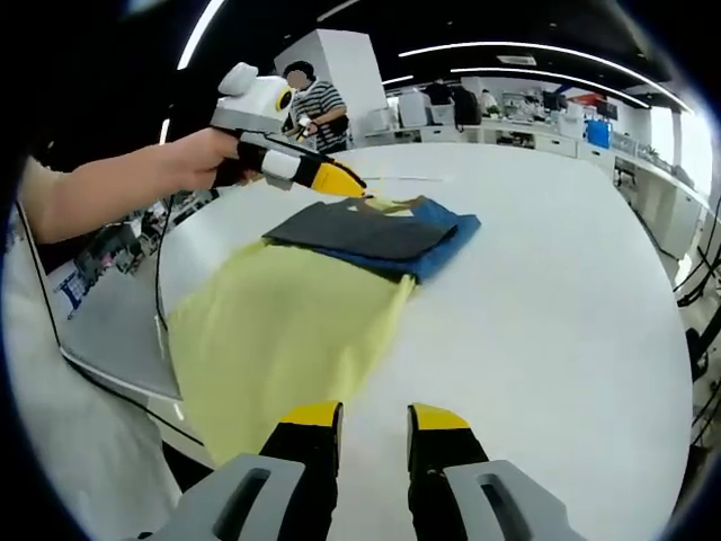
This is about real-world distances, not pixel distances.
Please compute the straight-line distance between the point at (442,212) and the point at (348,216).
150 mm

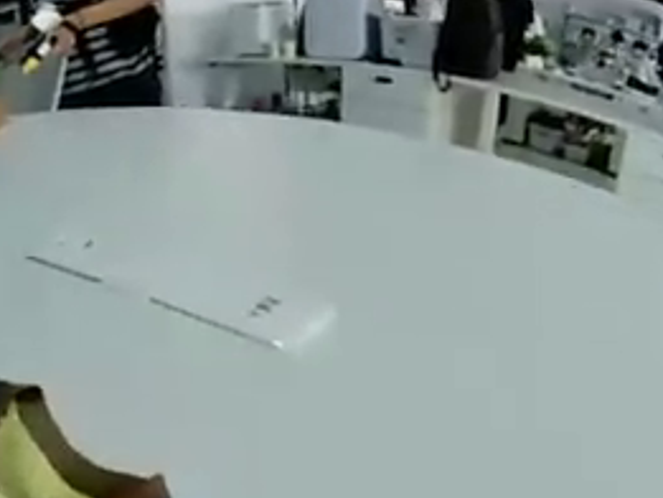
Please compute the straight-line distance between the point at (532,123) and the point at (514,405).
4631 mm

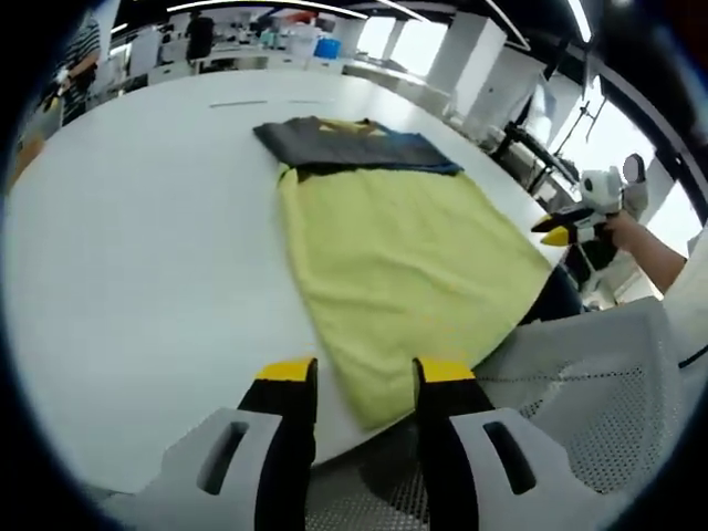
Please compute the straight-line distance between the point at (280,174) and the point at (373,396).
215 mm

